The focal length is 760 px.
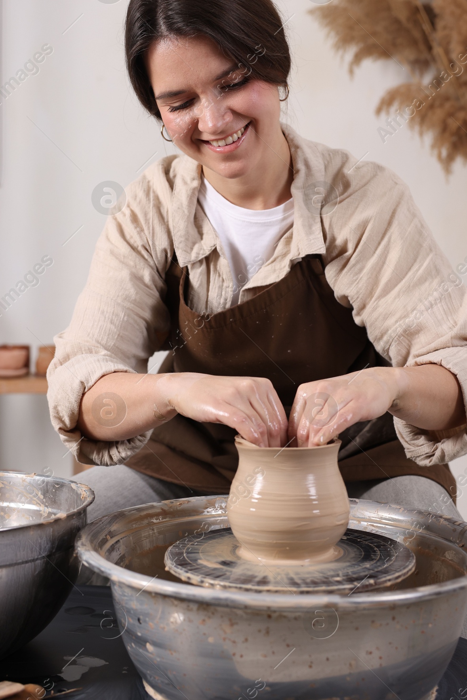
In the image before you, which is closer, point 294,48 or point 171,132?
point 171,132

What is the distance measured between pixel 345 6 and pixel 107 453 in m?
1.71

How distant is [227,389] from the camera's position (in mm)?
939

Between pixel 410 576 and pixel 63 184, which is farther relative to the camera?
pixel 63 184

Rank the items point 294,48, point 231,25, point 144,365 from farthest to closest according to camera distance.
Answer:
point 294,48 > point 144,365 > point 231,25

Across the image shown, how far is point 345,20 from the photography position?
91.2 inches

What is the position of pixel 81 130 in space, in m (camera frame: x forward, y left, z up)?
(2.82, 0.57, 0.83)

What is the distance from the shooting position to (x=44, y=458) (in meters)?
3.00

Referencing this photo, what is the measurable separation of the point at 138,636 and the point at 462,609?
31 cm

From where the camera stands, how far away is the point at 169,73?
1.16 m

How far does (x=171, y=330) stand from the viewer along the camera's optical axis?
1448mm

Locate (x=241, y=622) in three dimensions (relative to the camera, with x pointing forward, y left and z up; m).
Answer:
(0.68, -0.01, -0.24)

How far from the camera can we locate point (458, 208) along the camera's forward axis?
2.37 m

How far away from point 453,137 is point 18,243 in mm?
1708

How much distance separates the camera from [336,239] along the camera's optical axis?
128 cm

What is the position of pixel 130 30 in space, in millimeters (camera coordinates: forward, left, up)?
(1220, 169, 525)

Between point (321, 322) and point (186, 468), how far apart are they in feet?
1.16

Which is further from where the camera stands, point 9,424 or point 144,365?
point 9,424

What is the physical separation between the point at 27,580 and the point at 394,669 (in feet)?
1.22

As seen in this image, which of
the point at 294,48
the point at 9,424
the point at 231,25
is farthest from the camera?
the point at 9,424

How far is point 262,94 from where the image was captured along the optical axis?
1.19 m

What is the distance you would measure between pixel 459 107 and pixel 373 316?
117 centimetres

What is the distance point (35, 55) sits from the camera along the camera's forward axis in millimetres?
2878
